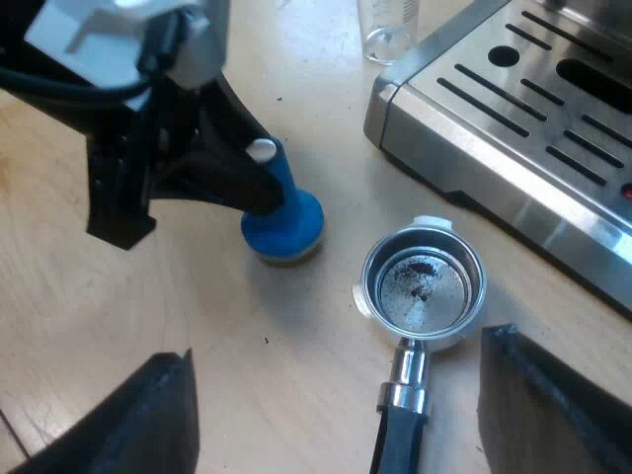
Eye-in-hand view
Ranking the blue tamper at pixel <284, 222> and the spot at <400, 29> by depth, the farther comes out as the spot at <400, 29>.
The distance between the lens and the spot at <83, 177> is 17 inches.
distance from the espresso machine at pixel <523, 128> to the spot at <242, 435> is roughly 9 inches
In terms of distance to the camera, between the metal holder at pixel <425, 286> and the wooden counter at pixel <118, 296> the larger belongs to the wooden counter.
